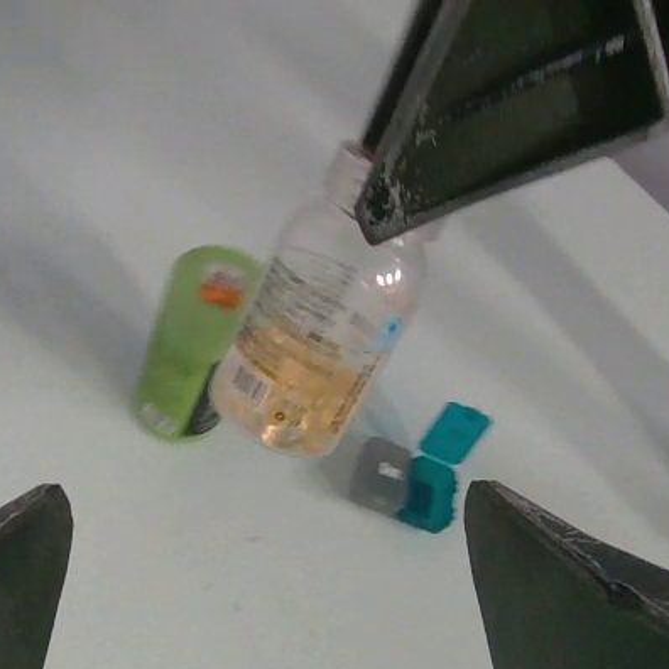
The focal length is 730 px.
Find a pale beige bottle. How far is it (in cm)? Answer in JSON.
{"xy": [335, 303], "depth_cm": 21.9}
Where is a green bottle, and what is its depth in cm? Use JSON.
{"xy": [217, 271], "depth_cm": 32.9}
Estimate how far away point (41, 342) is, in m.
0.406
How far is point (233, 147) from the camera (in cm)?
54.1
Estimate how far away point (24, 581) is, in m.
0.121
